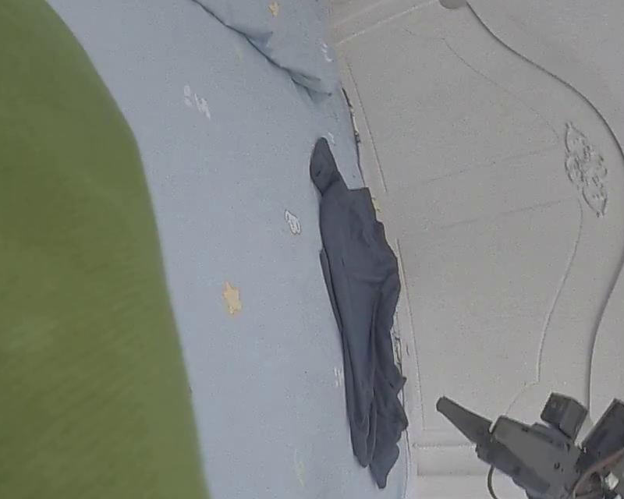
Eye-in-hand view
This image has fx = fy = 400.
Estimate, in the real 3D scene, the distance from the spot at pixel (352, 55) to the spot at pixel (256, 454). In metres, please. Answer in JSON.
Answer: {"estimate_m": 1.257}
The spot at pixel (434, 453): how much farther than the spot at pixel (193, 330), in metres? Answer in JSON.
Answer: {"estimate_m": 0.624}
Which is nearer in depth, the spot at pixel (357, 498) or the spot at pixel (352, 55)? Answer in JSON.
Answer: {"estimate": "spot at pixel (357, 498)"}
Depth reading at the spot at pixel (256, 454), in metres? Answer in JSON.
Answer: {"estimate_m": 0.390}
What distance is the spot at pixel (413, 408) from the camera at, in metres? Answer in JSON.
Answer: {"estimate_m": 1.029}
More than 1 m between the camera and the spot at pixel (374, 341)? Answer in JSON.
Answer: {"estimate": false}
